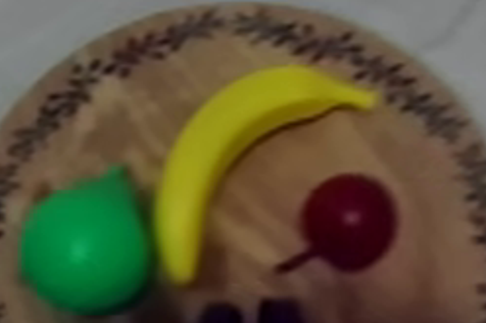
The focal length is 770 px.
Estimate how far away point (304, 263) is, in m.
0.40
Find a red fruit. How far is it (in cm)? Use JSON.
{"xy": [349, 218], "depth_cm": 36.5}
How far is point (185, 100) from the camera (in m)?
0.43
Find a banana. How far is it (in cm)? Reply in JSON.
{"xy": [277, 96], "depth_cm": 40.2}
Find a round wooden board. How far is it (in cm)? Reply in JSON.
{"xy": [410, 318], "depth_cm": 38.1}
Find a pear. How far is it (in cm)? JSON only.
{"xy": [85, 241], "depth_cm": 35.1}
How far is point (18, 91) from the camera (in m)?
0.45
